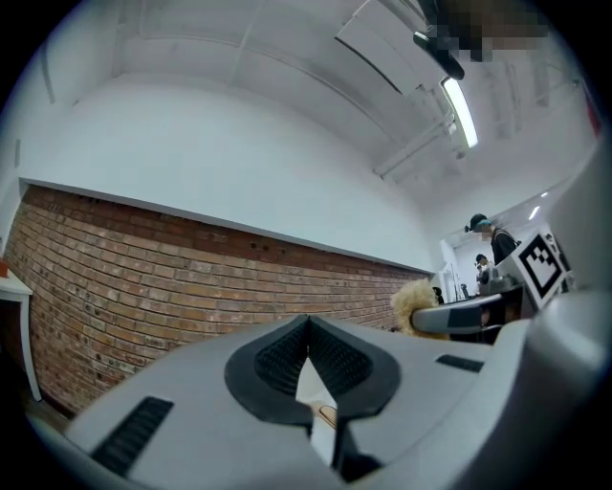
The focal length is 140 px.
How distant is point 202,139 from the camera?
0.708 metres

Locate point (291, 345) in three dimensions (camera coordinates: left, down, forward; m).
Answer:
(0.010, 0.062, 0.078)

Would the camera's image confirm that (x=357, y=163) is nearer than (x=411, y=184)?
Yes

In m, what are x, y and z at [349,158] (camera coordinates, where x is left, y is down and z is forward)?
(-0.547, -1.110, 1.653)

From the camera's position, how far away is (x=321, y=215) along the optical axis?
103.4cm

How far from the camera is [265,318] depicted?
74.4 cm

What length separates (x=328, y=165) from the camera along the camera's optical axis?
1.330 meters

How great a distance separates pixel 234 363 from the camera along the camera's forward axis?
0.045 meters

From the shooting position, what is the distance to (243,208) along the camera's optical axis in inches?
29.05

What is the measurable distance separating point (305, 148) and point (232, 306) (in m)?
1.406

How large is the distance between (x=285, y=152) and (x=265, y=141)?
18.8 cm

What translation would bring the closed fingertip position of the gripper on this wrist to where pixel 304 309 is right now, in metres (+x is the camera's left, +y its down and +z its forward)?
(0.022, 0.365, 0.776)

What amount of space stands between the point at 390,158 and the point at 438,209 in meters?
1.884

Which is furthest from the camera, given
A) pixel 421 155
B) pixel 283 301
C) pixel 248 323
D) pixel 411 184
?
pixel 411 184

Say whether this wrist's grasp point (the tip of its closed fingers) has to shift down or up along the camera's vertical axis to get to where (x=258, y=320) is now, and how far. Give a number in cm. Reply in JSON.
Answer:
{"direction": "down", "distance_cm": 36.1}

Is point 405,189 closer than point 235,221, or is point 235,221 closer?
point 235,221

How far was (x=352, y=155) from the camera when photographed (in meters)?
1.741

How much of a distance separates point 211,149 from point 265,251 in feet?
2.467

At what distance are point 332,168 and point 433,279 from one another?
9.497 ft

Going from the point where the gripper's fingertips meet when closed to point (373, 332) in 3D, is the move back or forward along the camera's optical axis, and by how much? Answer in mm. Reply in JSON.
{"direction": "back", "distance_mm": 40}

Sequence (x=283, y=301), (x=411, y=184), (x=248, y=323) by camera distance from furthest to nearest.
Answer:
(x=411, y=184) → (x=283, y=301) → (x=248, y=323)

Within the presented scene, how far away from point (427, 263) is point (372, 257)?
70.75 inches

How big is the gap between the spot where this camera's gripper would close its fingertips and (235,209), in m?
0.756

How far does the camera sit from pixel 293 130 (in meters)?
1.235

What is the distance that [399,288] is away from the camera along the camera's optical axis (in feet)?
5.172

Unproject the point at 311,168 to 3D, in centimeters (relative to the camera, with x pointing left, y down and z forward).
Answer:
(-3.9, -65.4, 115.9)

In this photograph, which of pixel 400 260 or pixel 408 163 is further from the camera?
pixel 408 163
